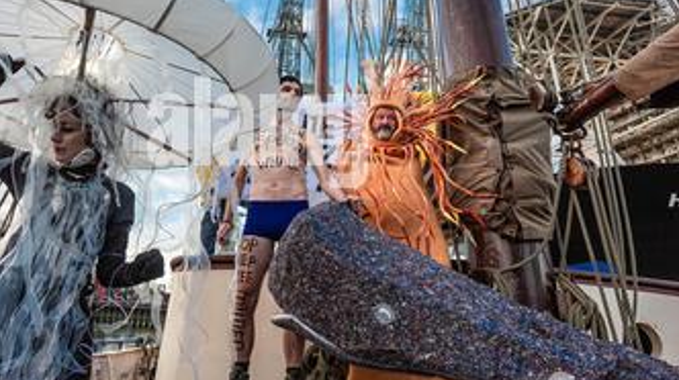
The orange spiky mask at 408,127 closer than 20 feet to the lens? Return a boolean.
true

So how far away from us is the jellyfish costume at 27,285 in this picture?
6.9 feet, roughly.

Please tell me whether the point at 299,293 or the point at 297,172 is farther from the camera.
The point at 297,172 is further away.

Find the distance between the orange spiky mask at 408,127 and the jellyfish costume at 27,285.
roughly 6.1 feet

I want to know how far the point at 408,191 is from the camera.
About 8.8 feet from the camera.

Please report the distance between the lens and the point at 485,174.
The camera is 8.3 feet from the point at 485,174.

